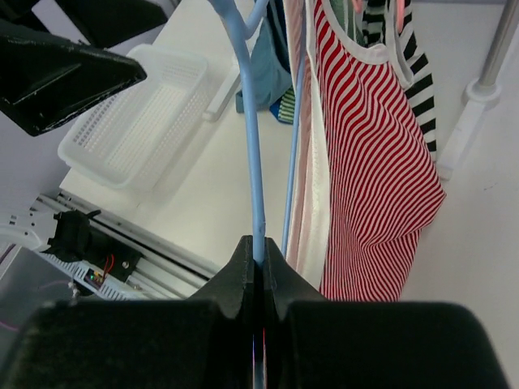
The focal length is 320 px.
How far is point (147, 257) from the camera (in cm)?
66.8
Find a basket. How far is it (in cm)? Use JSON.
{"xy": [123, 142], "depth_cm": 82.3}
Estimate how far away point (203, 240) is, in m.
0.639
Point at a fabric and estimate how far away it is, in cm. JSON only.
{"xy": [420, 92], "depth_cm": 60.0}
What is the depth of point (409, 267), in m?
0.494
